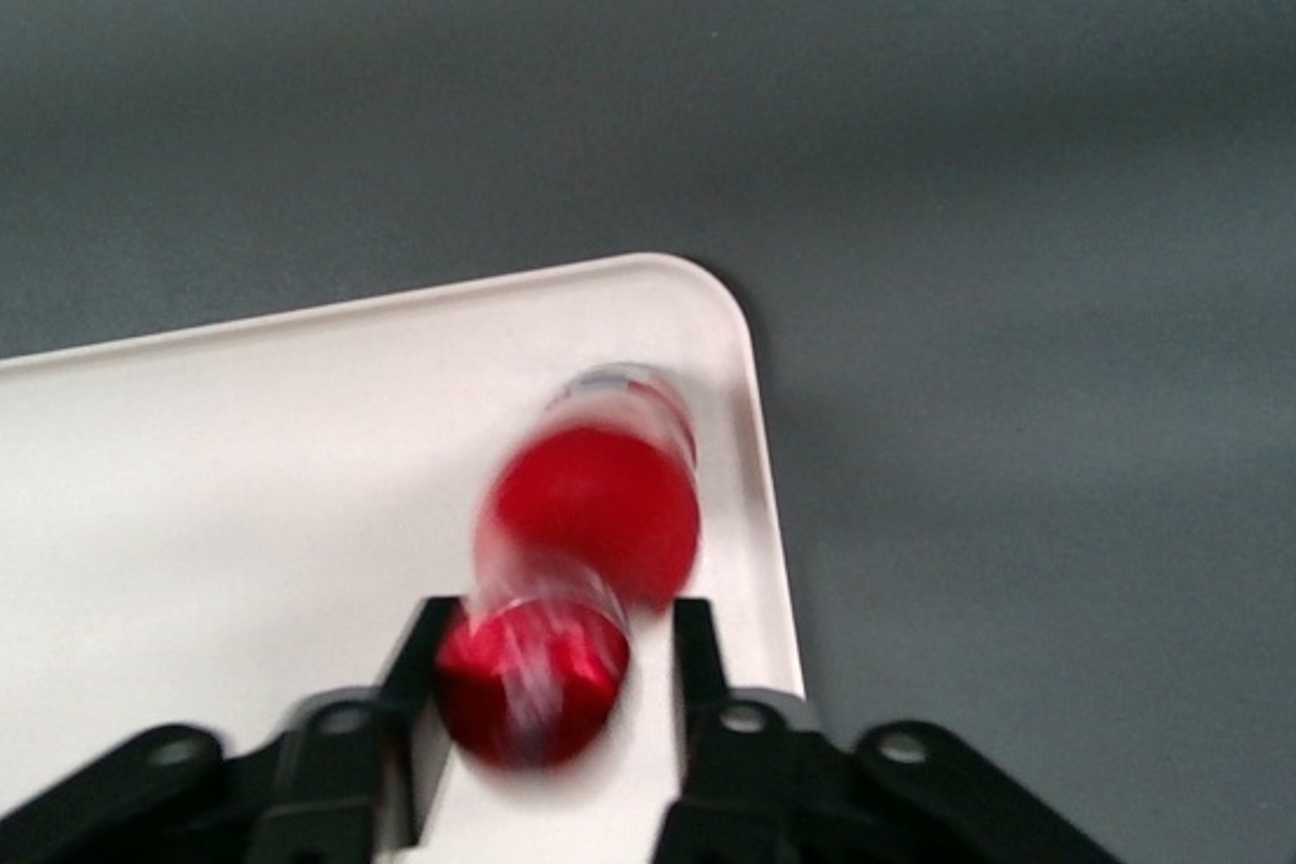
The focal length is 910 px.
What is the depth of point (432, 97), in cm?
30.8
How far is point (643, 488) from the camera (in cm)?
17.0
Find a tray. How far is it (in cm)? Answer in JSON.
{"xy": [195, 525], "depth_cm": 31.7}
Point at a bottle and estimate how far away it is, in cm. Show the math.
Pixel: (587, 525)
Edges: (479, 515), (647, 610)
Apparent size = sqrt((647 - 479)**2 + (610 - 515)**2) = 193 px
True size ~ 3.6 cm
Depth = focal length * true size / apparent size = 910 * 3.6 / 193 = 17.0 cm
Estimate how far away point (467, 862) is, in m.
0.313
